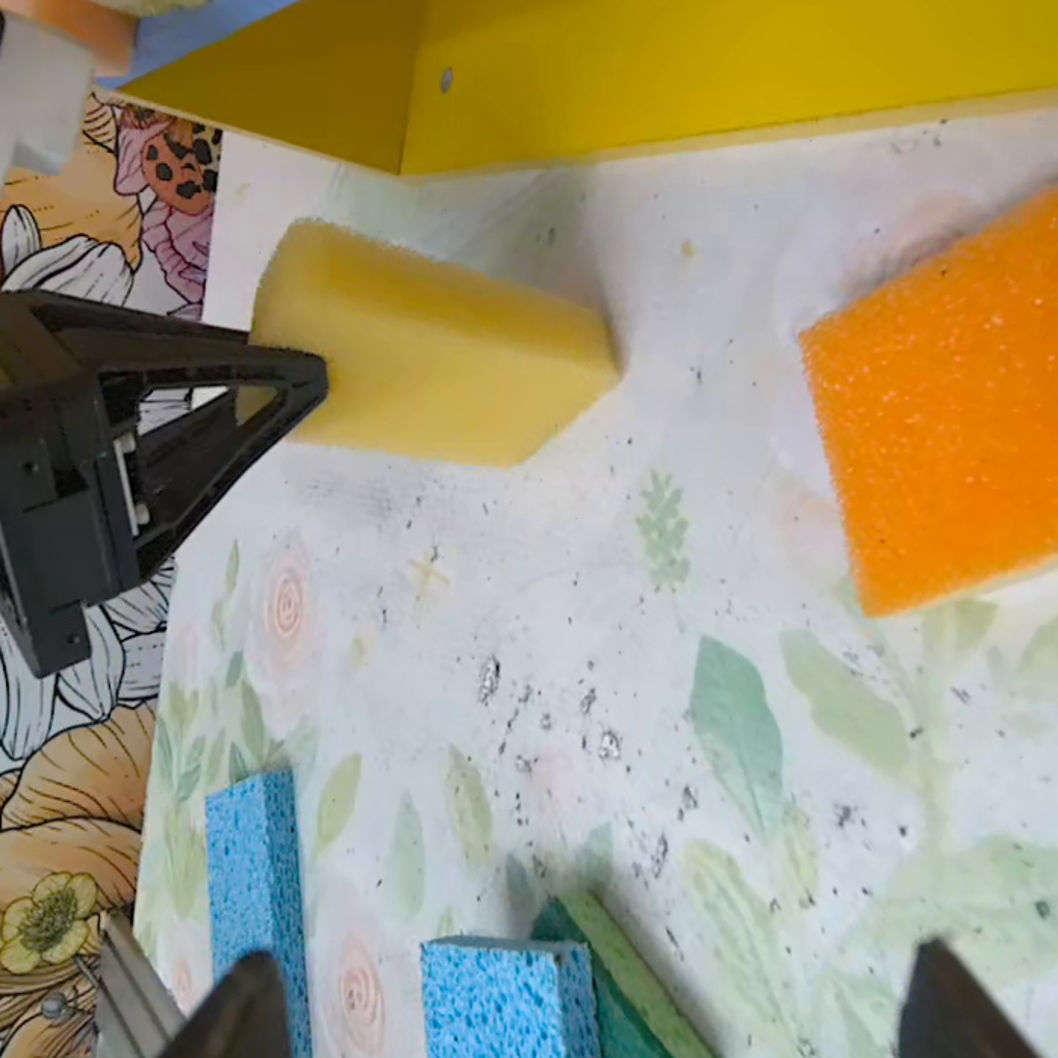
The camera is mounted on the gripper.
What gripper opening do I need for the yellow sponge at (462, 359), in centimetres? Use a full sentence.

The true width of the yellow sponge at (462, 359) is 6.5 cm.

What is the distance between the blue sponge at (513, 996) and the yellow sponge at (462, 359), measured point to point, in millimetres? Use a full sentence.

Taking depth into account, the blue sponge at (513, 996) and the yellow sponge at (462, 359) are 179 mm apart.

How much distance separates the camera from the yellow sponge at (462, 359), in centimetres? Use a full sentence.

The distance between the lens and the yellow sponge at (462, 359) is 32.0 cm.

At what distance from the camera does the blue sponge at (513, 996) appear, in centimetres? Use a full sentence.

The blue sponge at (513, 996) has a depth from the camera of 30.2 cm.

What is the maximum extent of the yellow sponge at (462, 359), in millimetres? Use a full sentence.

At its longest, the yellow sponge at (462, 359) measures roughly 111 mm.

